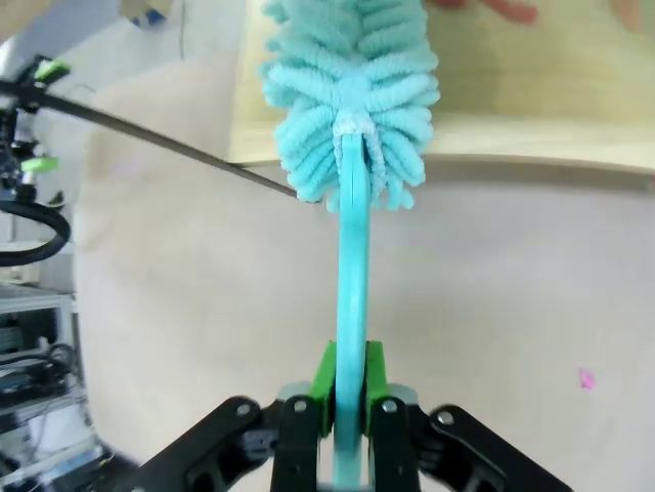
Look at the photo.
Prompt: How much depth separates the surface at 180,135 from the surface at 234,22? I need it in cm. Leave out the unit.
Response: 99.8

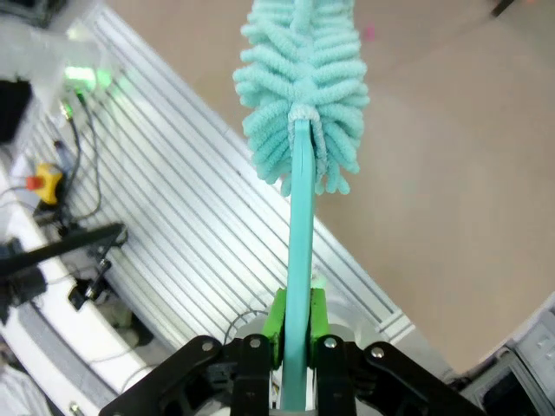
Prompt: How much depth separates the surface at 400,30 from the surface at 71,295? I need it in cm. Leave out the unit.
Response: 25.2

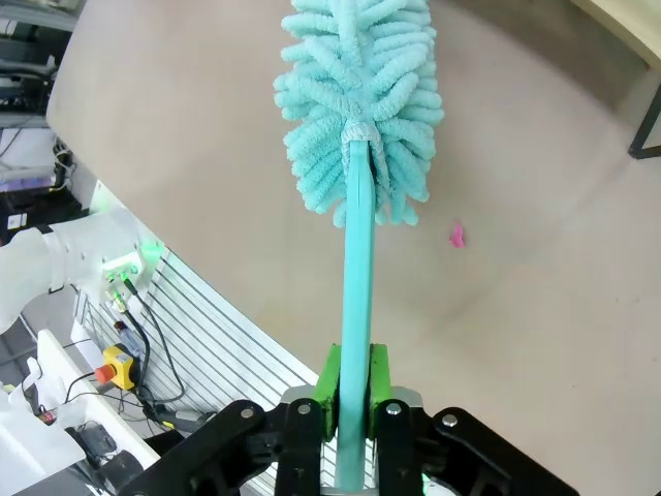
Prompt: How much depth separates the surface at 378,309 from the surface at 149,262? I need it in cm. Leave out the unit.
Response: 27.5

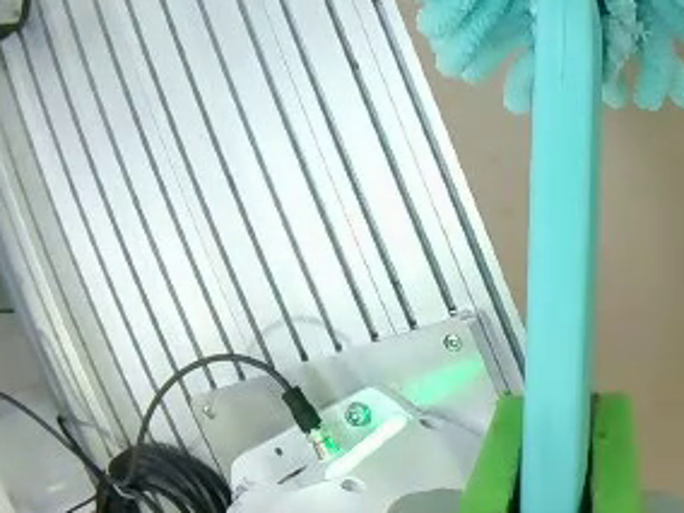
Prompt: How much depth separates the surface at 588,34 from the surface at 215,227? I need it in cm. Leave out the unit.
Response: 47.8

